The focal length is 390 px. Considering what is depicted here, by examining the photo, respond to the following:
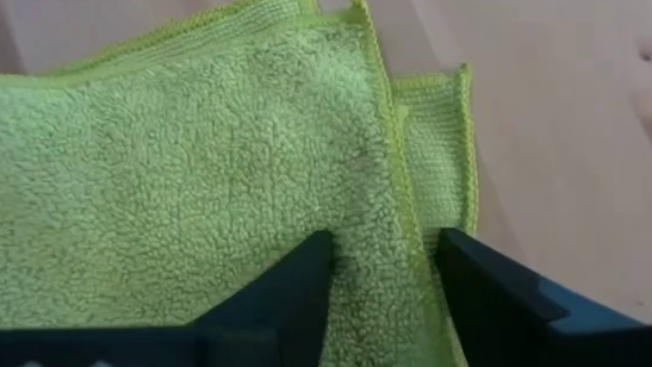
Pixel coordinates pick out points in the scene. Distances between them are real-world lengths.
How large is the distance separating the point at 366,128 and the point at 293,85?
26 millimetres

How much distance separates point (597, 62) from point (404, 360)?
96 mm

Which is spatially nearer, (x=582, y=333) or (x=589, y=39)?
(x=582, y=333)

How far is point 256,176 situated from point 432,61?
61 mm

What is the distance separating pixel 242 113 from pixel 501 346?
9.1 centimetres

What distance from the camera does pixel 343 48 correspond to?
0.11 m

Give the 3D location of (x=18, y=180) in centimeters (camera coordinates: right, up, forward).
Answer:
(-10.2, 0.1, 13.5)

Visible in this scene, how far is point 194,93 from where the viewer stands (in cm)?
12.4

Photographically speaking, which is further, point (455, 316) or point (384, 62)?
point (384, 62)

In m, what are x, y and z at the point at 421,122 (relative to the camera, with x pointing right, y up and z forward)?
(0.027, 0.018, 0.108)

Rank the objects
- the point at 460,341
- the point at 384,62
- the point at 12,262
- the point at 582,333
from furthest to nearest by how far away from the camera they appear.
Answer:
the point at 12,262 → the point at 384,62 → the point at 460,341 → the point at 582,333

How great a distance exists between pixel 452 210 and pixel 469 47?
4.7 centimetres

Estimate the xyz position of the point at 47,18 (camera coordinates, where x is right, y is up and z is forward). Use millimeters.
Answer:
(-96, 57, 139)

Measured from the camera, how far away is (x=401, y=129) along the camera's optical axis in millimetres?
109

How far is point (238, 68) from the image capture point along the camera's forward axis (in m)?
0.12

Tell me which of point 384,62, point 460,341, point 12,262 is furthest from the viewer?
point 12,262

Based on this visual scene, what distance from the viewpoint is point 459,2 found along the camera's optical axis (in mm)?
109

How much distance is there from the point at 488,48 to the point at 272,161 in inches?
2.76

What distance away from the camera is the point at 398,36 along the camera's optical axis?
4.42 inches

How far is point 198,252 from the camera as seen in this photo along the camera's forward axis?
118 millimetres

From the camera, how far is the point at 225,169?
118 millimetres

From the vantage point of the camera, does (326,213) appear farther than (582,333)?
Yes

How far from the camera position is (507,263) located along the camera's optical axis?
7.9cm
